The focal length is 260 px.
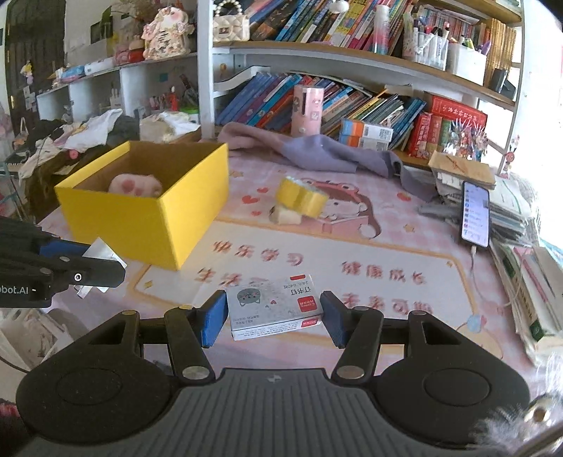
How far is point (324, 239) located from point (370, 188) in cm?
24.8

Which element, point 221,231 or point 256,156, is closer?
point 221,231

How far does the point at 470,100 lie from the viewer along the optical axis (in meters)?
0.677

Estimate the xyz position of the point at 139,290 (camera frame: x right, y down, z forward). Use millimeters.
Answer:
(-180, 76, 324)

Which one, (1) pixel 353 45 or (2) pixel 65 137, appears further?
(2) pixel 65 137

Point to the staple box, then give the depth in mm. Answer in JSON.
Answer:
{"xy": [274, 307], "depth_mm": 129}

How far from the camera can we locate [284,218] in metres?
0.446

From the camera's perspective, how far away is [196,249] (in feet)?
1.300

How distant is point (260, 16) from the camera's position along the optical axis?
0.572 m

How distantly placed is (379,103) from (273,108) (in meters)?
0.321

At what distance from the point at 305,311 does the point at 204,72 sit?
0.761 meters

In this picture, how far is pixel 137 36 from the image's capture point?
66.3cm

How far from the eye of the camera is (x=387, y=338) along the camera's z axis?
0.082 metres

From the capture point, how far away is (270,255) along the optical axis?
391mm

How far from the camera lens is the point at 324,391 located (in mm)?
51

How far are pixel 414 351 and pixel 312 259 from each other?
327mm

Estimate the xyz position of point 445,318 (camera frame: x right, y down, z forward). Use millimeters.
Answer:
(244, 117, 298)

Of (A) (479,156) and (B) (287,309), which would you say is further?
(A) (479,156)
